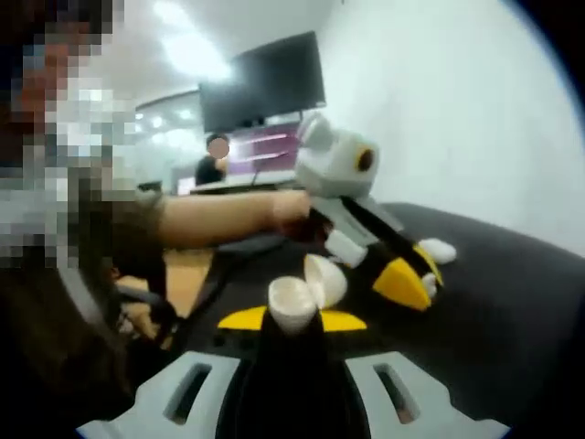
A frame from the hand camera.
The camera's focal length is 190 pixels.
| the point at <189, 317> camera distance | 14 cm. |
| the point at <400, 91> depth | 63 cm. |
| camera depth of the point at <140, 124> | 198 cm. |
| the point at <239, 125> to the point at <448, 148> dist | 87 cm. |
| closer to camera (the point at <239, 125> vs the point at <448, 148>) | The point at <448, 148>. |
| the point at <240, 170> z distance from camera | 83 cm. |
